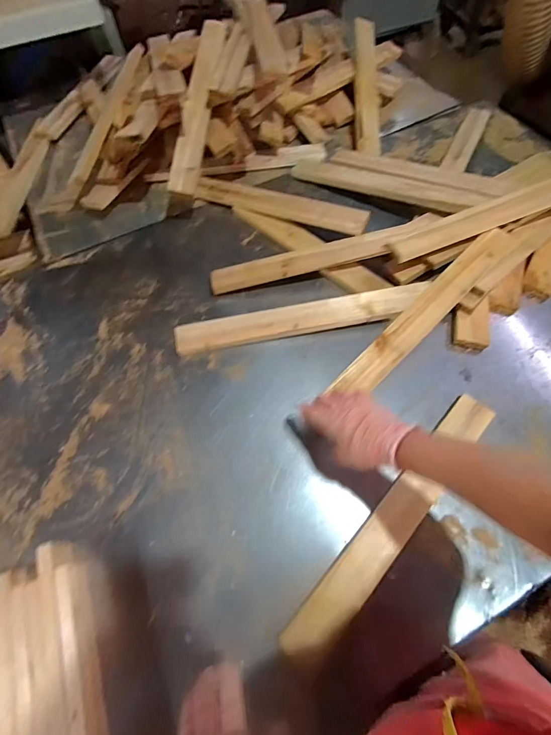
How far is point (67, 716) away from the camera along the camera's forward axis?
0.430m

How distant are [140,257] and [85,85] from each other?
79.5 cm

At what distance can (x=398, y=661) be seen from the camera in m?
0.492

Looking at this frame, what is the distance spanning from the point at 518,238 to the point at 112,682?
108.3 cm

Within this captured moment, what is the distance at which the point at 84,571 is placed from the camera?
0.548 meters

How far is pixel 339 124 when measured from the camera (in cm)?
109.3

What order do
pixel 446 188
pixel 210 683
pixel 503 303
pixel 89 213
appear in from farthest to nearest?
pixel 89 213 > pixel 446 188 > pixel 503 303 > pixel 210 683

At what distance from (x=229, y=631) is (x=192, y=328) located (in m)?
0.511

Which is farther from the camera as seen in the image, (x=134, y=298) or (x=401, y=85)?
(x=401, y=85)

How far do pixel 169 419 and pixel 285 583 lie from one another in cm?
33.7

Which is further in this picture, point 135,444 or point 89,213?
point 89,213

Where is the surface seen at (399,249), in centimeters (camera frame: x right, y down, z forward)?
(25.0, -23.9, 71.9)

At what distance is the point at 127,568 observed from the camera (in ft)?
1.813

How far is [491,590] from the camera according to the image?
532 mm

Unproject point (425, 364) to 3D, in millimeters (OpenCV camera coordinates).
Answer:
(294, -6, 701)

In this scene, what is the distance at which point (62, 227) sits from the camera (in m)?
0.901

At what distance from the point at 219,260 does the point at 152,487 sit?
52.6 centimetres

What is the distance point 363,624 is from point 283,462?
256 millimetres

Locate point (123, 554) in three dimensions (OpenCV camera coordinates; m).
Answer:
(-0.237, 0.292, 0.558)

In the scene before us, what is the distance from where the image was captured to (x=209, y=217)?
36.40 inches

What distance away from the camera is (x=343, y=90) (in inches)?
42.97

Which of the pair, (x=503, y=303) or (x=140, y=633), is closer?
(x=140, y=633)

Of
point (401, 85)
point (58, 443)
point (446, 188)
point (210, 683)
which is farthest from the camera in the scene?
point (401, 85)
